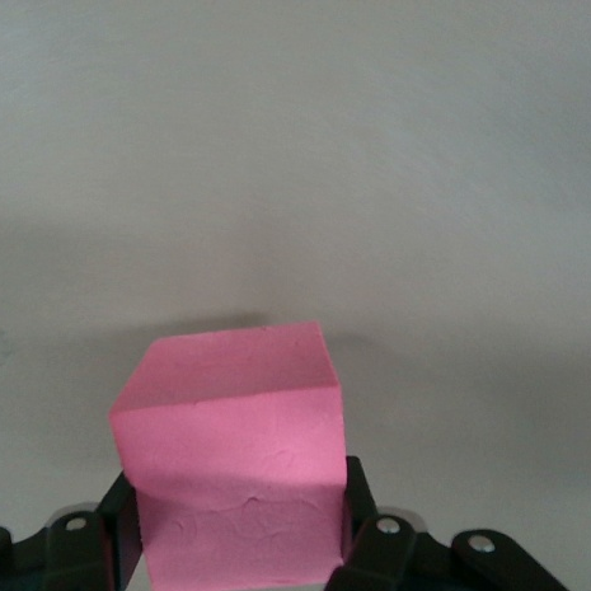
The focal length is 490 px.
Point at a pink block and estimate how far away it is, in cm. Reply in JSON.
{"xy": [228, 416], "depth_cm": 12.9}
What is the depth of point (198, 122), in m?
0.197
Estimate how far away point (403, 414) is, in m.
0.232
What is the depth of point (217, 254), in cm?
20.9
